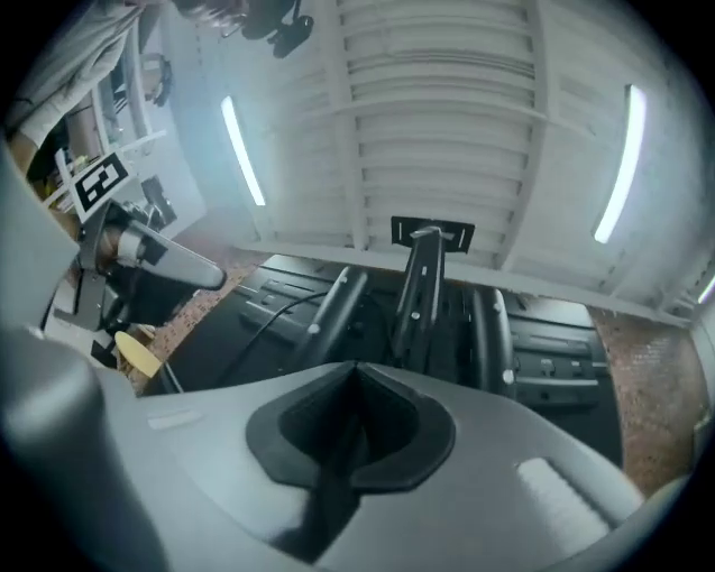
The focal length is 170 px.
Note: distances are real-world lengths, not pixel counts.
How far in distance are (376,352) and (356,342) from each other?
0.03 metres

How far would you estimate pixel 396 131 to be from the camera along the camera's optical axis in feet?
3.22

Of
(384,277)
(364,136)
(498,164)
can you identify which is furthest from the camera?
(364,136)

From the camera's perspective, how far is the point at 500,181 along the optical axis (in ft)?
2.97

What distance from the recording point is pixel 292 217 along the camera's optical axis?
6.421 ft

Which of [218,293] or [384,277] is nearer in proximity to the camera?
[384,277]

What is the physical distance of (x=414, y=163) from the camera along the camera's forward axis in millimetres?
1100

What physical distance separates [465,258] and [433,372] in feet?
5.40

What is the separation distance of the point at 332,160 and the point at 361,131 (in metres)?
0.38

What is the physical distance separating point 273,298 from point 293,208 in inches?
75.40

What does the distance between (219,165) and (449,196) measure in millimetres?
2894

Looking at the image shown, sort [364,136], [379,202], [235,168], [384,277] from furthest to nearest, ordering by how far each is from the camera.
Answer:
[235,168], [379,202], [364,136], [384,277]

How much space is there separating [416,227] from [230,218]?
2.79 m

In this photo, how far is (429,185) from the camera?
3.857 feet

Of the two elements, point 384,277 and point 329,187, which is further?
point 329,187

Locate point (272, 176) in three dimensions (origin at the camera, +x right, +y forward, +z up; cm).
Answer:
(-100.1, 164.4, 126.7)

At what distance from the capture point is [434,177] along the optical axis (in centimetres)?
111.6

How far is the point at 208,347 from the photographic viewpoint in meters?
0.34

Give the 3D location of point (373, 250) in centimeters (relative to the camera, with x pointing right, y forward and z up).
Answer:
(16.7, 176.8, 37.7)

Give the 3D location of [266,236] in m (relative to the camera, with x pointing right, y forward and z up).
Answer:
(-1.321, 2.236, 0.718)

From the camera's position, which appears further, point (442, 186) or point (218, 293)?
point (218, 293)

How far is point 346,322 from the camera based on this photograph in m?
0.22

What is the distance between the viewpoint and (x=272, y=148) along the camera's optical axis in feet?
4.56
